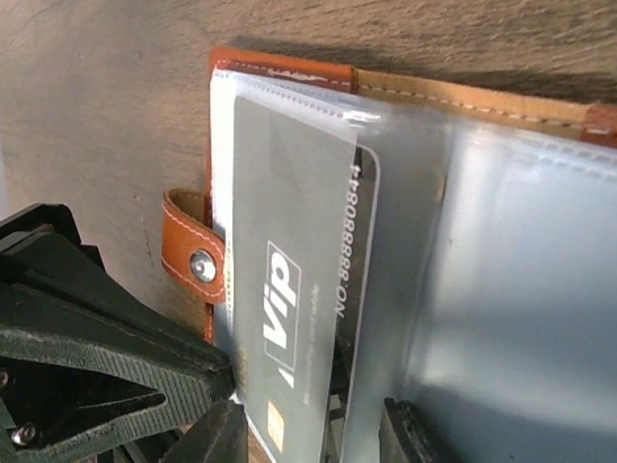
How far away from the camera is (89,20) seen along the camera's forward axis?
0.235m

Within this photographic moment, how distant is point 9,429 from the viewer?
14.6 cm

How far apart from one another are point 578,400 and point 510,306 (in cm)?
1.4

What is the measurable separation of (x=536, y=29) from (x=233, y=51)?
0.076 metres

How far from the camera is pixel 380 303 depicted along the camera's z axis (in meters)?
0.087

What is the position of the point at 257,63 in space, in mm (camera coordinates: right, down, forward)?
(-11, -37, 115)

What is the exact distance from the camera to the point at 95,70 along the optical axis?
23.9cm

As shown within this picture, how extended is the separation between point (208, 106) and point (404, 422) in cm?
10.7

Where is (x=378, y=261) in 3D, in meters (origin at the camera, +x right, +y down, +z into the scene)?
(0.012, 0.005, 0.085)

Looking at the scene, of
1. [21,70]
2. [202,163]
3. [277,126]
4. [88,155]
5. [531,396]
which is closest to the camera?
[531,396]

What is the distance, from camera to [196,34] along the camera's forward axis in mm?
153

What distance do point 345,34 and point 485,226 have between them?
0.052 meters

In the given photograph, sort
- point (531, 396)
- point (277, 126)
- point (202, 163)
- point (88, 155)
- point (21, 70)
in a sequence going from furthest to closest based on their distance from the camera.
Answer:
point (21, 70) > point (88, 155) > point (202, 163) > point (277, 126) > point (531, 396)

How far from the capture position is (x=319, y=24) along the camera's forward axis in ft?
0.353

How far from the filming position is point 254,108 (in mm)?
111

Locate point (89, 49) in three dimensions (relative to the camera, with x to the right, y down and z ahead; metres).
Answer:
(-0.102, -0.085, 0.241)

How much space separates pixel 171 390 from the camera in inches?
5.36

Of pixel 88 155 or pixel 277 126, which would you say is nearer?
pixel 277 126

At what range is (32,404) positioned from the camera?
0.150 metres

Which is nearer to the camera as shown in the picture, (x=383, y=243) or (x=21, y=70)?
(x=383, y=243)

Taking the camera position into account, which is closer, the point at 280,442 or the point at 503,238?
the point at 503,238

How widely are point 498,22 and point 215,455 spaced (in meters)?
0.076

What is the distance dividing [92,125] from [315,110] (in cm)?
19.4
